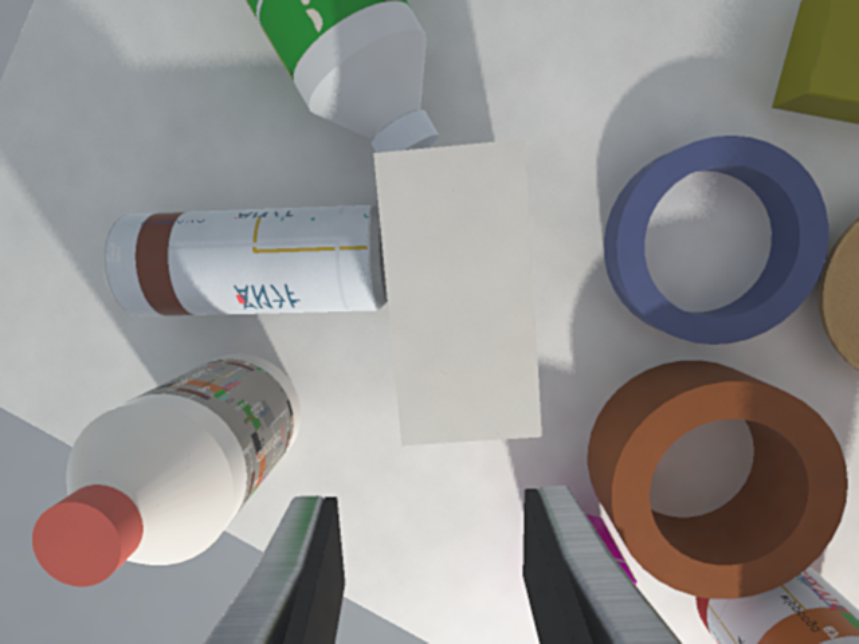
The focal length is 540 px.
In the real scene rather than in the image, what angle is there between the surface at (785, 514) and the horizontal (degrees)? 90
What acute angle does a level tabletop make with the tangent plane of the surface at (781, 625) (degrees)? 90
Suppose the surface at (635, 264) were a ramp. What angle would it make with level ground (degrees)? 0
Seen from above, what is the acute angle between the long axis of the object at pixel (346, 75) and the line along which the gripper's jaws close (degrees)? 62
